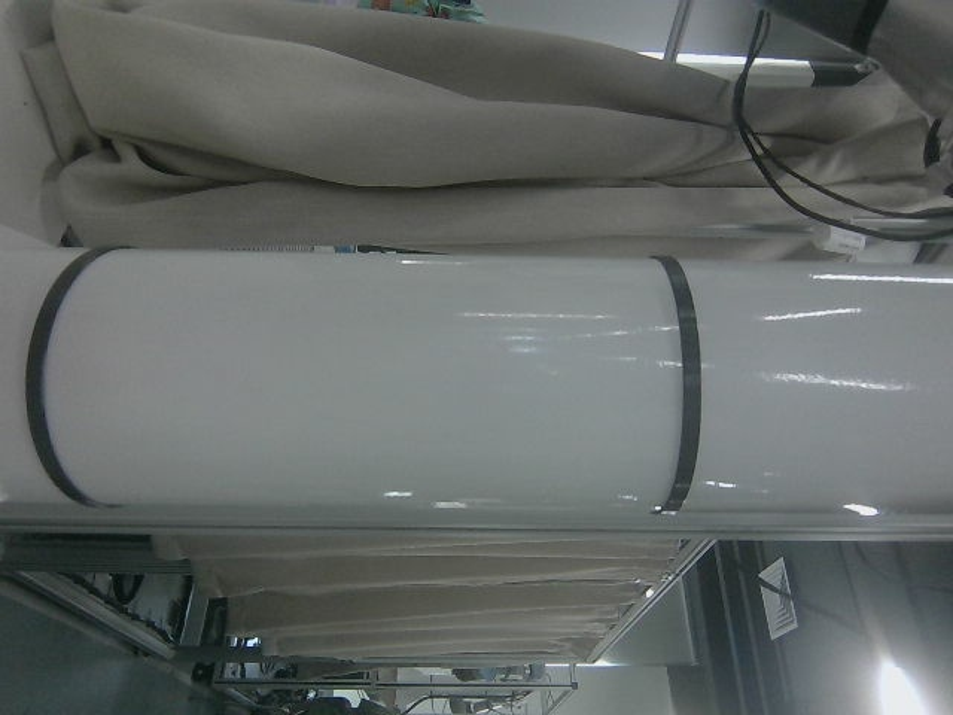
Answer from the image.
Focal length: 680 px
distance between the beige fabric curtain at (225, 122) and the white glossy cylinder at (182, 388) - 37.0 cm
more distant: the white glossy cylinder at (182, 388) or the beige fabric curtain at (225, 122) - the beige fabric curtain
